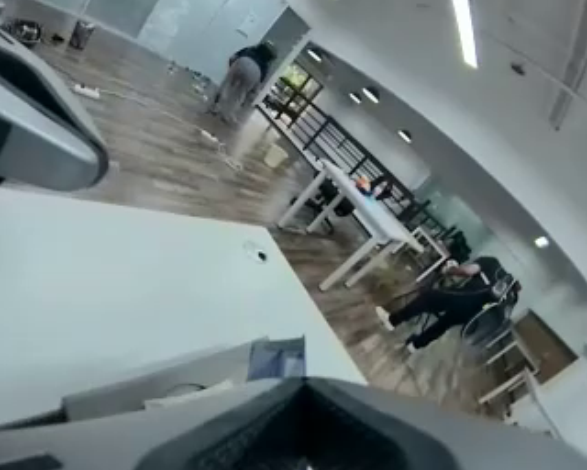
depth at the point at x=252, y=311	46.4 cm
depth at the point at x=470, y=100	363.3 cm
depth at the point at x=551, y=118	290.2 cm
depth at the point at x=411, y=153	495.3 cm
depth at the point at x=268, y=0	440.7 cm
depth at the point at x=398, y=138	504.3 cm
